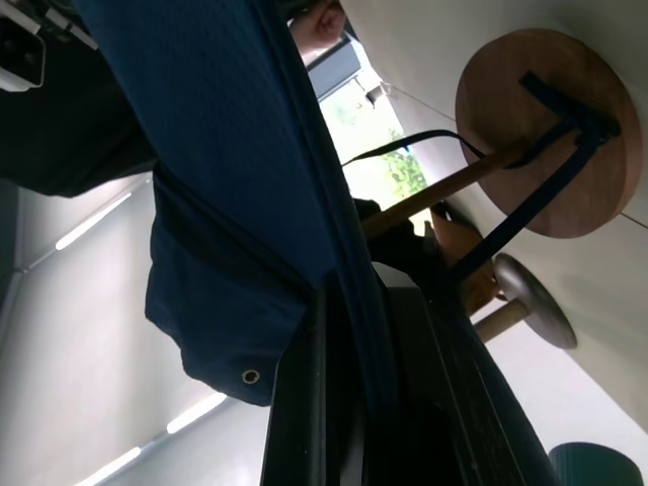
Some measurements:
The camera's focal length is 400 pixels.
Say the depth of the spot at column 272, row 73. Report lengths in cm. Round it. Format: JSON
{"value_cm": 6}
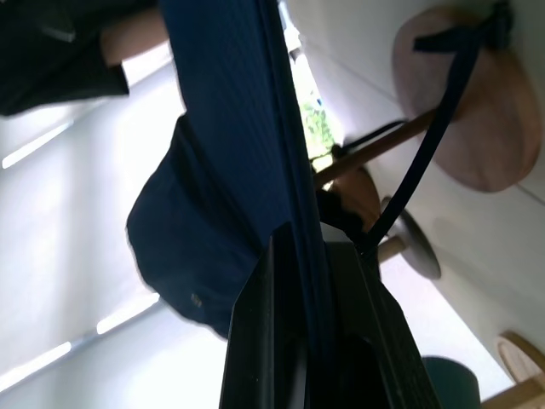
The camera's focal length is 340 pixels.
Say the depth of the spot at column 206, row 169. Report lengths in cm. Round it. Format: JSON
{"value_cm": 17}
